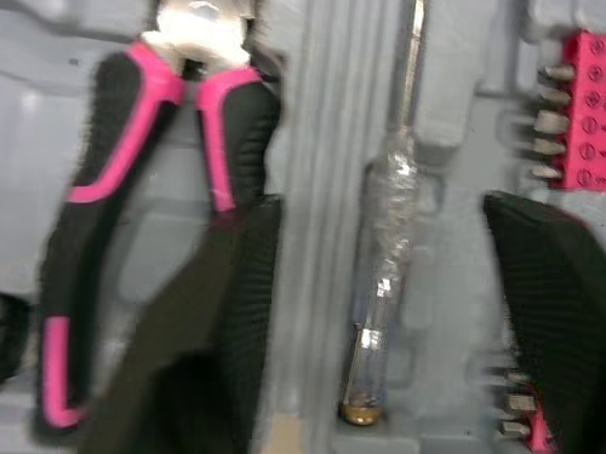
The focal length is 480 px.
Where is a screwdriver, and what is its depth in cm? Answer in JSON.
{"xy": [393, 185], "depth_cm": 13.6}
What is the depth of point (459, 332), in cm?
15.4
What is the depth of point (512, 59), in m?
0.150
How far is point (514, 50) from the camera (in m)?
0.148
